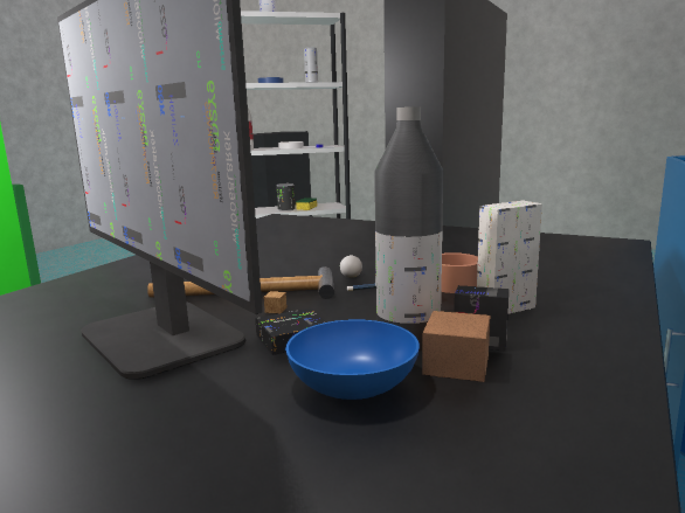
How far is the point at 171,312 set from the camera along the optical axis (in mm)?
759

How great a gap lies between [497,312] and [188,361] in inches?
15.76

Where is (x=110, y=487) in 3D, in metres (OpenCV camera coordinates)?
(-0.199, 0.199, 0.471)

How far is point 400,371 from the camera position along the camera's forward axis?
1.864 ft

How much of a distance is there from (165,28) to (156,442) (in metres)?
0.425

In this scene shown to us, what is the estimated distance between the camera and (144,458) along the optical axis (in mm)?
509

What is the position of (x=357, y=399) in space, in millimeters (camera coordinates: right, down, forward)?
(16, 154, 586)

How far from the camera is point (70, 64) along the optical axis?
86.7cm

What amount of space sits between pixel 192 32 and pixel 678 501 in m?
0.596

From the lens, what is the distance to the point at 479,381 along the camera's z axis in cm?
62.9

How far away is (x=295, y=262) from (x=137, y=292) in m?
0.324

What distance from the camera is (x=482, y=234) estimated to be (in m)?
0.814

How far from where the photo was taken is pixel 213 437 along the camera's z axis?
53.8cm

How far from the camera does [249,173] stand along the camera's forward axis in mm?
509

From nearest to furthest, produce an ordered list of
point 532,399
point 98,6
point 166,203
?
point 532,399, point 166,203, point 98,6

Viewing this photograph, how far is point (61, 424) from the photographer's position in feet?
1.873

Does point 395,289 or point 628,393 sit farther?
point 395,289

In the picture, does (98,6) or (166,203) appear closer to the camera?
(166,203)

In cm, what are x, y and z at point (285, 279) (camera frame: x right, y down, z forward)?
(-10.0, 4.1, 96.2)

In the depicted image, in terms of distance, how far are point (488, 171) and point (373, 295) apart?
4.571ft

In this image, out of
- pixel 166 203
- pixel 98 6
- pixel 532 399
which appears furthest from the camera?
pixel 98 6

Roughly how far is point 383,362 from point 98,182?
1.781 ft

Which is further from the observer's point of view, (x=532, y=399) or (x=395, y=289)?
(x=395, y=289)
